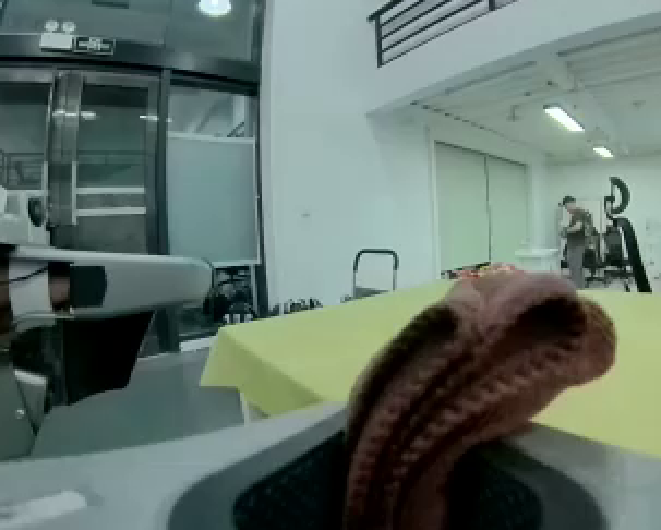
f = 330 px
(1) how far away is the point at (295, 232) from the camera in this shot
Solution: Around 3.34 metres.
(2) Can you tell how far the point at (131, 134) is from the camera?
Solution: Close to 2.70 metres.
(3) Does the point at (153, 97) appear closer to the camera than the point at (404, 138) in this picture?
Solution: Yes
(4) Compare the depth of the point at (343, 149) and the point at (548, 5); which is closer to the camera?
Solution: The point at (548, 5), I think.
